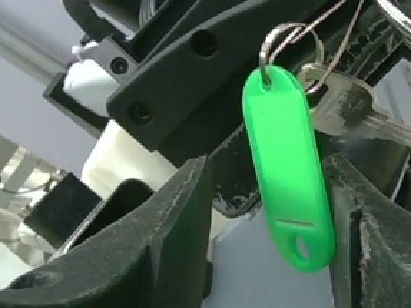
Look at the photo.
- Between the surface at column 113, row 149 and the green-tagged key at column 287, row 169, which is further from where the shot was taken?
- The surface at column 113, row 149
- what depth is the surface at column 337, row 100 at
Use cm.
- 14.9 cm
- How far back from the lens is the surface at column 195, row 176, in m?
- 0.132 m
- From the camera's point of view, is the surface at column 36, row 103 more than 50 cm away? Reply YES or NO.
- YES
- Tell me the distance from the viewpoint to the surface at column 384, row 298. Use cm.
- 7.1 cm
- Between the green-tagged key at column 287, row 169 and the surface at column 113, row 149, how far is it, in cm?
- 10.0 cm
